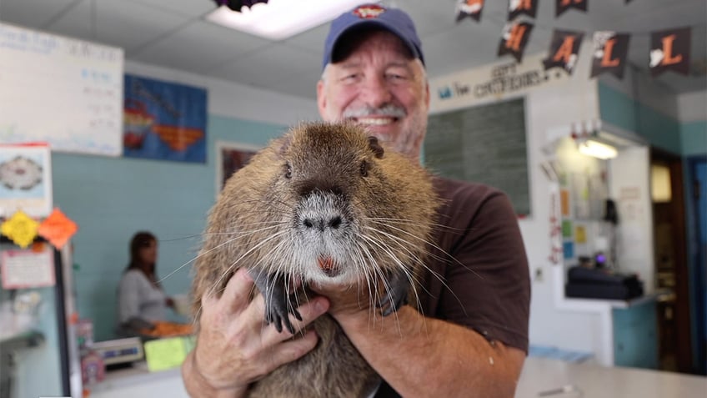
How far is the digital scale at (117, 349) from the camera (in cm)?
274.4
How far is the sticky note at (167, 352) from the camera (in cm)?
285.5
